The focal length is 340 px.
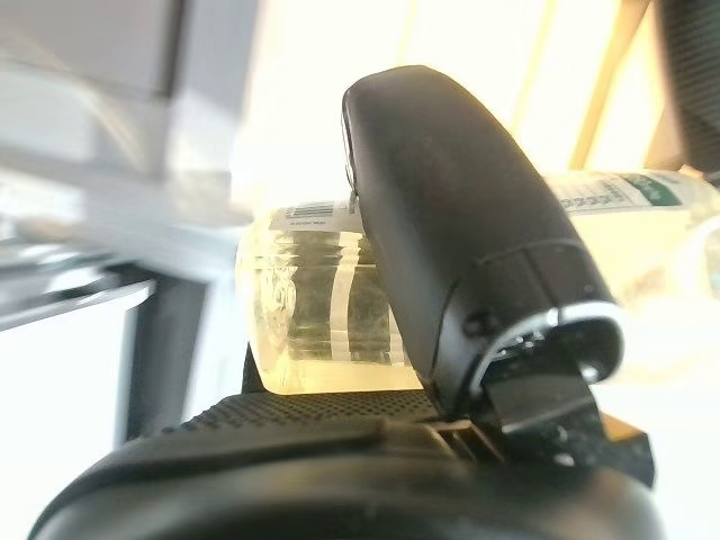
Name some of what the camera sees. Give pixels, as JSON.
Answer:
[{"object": "bottle", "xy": [305, 294]}]

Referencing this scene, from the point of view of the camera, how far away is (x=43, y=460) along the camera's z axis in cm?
34.4
